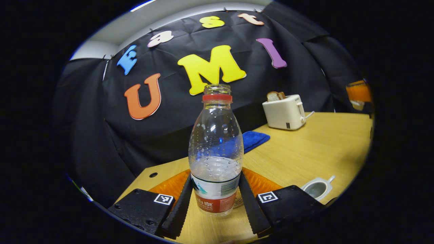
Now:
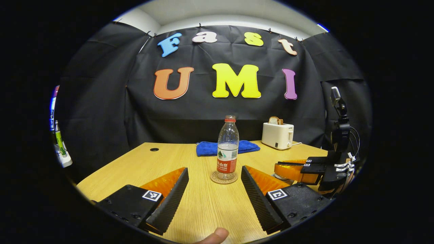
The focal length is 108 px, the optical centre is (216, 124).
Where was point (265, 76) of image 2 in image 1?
[241, 52]
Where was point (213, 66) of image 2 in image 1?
[179, 62]
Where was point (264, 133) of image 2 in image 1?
[268, 115]
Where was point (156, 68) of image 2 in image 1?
[124, 89]
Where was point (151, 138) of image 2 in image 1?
[151, 162]
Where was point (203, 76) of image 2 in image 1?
[172, 77]
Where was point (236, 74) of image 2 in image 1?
[207, 60]
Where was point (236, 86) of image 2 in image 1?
[212, 74]
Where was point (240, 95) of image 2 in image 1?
[222, 81]
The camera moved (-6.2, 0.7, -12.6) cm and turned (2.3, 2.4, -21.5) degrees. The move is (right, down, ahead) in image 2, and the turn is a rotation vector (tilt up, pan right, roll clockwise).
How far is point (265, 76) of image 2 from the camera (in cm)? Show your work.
Same point in image 1: (241, 52)
Lens distortion: too large to triangulate
Depth: about 68.2 cm
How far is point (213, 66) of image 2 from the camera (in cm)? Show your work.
Same point in image 1: (179, 62)
Lens distortion: too large to triangulate
Depth: about 65.0 cm
